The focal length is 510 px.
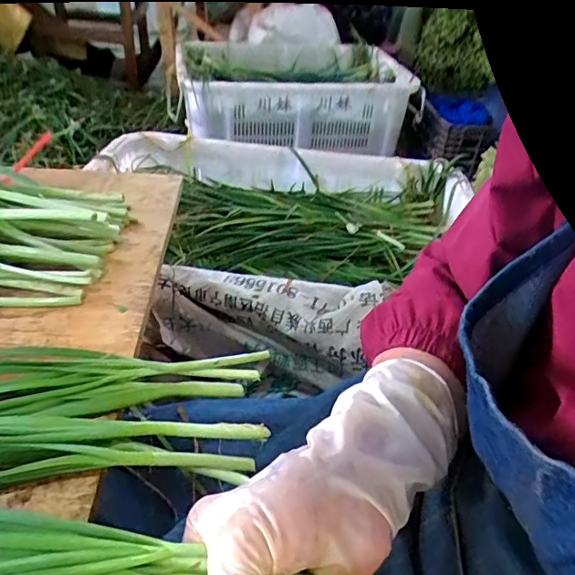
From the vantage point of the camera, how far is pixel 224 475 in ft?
0.92

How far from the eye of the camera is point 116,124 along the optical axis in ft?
5.16

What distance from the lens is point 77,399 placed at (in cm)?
30.0

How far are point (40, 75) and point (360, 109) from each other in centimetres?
85.5

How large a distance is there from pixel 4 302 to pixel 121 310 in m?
0.08

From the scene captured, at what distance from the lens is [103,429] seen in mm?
274

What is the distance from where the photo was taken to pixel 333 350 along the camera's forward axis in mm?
604

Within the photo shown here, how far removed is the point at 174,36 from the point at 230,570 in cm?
182.7

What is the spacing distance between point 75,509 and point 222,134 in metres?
1.15

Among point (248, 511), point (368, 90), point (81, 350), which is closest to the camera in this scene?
point (248, 511)

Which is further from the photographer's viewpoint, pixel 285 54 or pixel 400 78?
pixel 285 54

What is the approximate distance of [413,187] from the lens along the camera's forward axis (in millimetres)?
960

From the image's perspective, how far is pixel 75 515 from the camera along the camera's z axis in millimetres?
253

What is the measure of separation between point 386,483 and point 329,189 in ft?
2.67

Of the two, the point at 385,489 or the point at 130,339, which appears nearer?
the point at 385,489

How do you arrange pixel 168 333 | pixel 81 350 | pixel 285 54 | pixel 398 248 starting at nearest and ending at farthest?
pixel 81 350
pixel 168 333
pixel 398 248
pixel 285 54

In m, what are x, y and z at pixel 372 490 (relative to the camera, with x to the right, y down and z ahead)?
(0.037, 0.089, 0.223)

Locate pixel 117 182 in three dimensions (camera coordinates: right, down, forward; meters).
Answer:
(-0.175, -0.107, 0.524)

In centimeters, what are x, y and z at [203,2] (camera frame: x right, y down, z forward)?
(-31.8, -108.5, 194.0)

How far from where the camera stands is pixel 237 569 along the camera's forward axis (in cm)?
18.9

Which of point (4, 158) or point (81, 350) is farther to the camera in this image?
point (4, 158)

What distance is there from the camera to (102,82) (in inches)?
61.75

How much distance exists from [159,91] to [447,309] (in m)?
1.50
